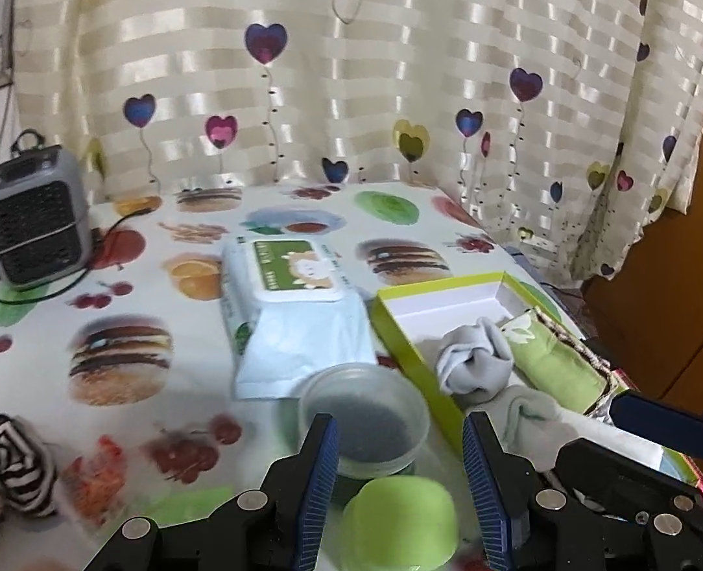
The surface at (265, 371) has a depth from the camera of 0.24 m.
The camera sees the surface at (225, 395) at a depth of 0.27 m.
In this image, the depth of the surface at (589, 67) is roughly 0.60 m.
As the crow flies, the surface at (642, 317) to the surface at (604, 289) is 0.14 m.
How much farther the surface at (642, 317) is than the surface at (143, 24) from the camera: 0.46 m.
